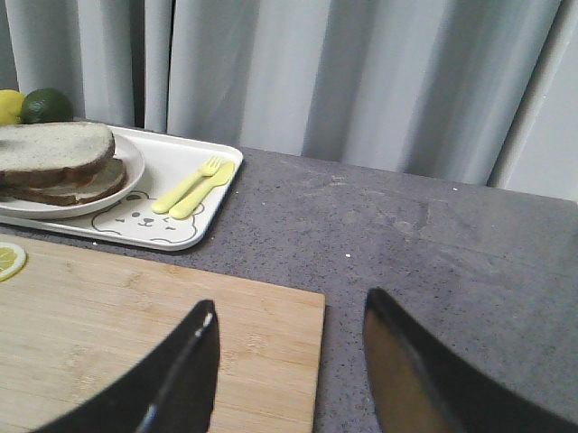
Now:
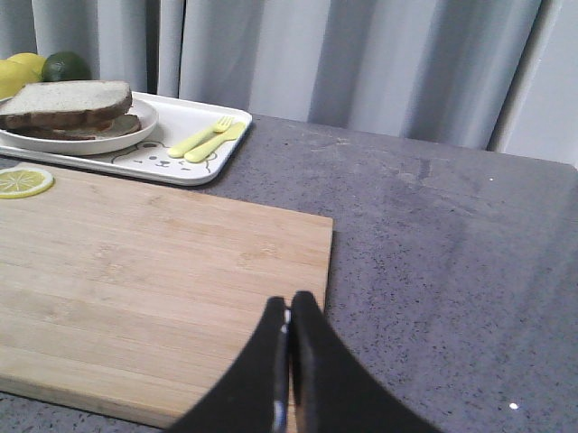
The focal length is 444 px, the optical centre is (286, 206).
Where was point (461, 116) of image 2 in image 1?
[461, 150]
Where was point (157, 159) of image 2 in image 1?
[140, 216]
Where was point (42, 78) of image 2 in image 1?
[20, 120]
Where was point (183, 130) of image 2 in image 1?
[171, 172]
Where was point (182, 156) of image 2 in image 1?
[167, 212]
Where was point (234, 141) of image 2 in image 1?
[223, 186]
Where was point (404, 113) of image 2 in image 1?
[402, 146]
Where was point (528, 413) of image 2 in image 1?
out of view
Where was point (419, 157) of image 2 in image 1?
[417, 199]
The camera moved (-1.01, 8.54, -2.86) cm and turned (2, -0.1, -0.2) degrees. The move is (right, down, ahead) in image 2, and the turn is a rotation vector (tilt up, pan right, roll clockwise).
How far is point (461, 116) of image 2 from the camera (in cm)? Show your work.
Same point in image 1: (461, 150)
Lens distortion: small
With the camera's turn undone = (461, 150) rotated by (-2, 0.1, 0.2) degrees = (461, 166)
Disparity in y = 166 - 116 = 50 px
Pixels from centre = 166 - 206 = -40 px
Depth = (focal length * move down - pixels from centre * move ahead) / disparity = (444 * 8.54 - (-40) * (-2.86)) / 50 = (3791.76 - 114.4) / 50 = 3677.36 / 50 = 73.5 cm
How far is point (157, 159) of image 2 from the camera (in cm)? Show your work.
Same point in image 1: (140, 216)
Lens distortion: small
With the camera's turn undone = (140, 216) rotated by (-2, 0.1, 0.2) degrees = (141, 231)
Disparity in y = 231 - 159 = 72 px
Pixels from centre = 231 - 206 = 25 px
Depth = (focal length * move down - pixels from centre * move ahead) / disparity = (444 * 8.54 - 25 * (-2.86)) / 72 = (3791.76 - (-71.5)) / 72 = 3863.26 / 72 = 53.7 cm
